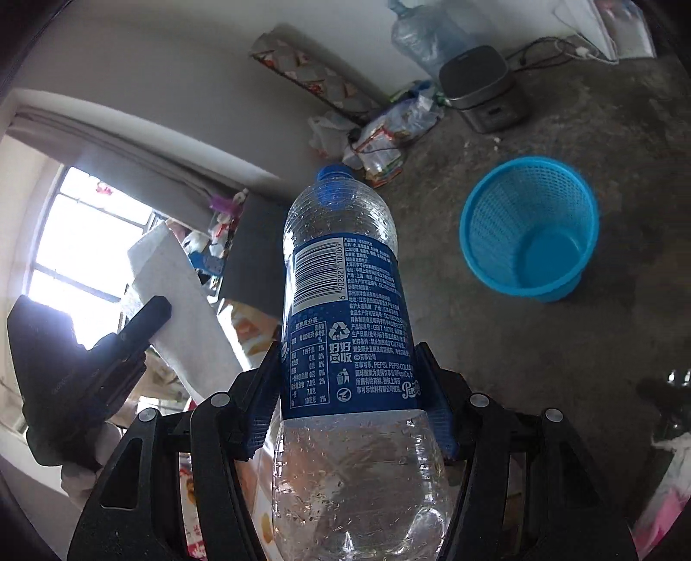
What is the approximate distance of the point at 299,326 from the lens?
9.7 centimetres

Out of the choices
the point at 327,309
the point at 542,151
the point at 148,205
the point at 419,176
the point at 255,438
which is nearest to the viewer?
the point at 255,438

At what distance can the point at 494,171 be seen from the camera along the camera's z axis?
437 millimetres

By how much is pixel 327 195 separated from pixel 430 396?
10.5 cm

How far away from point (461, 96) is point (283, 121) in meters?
0.96

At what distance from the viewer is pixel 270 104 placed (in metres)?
1.11

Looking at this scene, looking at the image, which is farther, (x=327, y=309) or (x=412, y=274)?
(x=412, y=274)

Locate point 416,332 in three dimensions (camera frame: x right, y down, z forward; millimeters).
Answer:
(173, 127, 734)

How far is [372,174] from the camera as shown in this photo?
1.09m

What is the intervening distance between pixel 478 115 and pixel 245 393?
2.893 feet

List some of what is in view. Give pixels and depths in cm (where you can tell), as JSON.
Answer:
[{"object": "basket", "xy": [531, 228], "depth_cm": 51.3}, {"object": "empty Pepsi bottle", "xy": [345, 311], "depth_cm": 9.4}, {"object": "tissue", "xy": [172, 302]}]

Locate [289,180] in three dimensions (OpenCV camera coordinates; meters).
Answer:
(-0.326, -0.533, 1.225)

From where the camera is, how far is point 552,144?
1.644ft

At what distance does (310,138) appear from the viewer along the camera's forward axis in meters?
1.26

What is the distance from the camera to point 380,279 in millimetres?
106

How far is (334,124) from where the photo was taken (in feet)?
3.87

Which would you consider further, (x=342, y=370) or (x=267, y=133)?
(x=267, y=133)

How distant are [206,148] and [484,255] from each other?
4.086 feet
